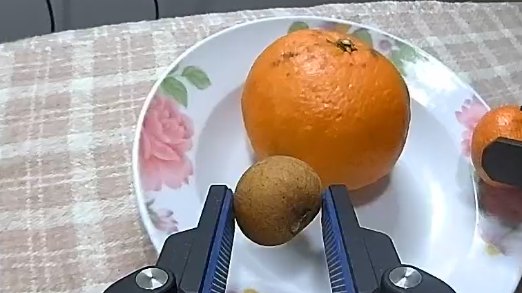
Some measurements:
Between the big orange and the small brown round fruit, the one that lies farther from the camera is the big orange.
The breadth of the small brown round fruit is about 2.8 centimetres.
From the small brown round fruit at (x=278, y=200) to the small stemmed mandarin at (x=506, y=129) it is 10.8 centimetres.
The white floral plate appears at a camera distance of 17.6 centimetres.
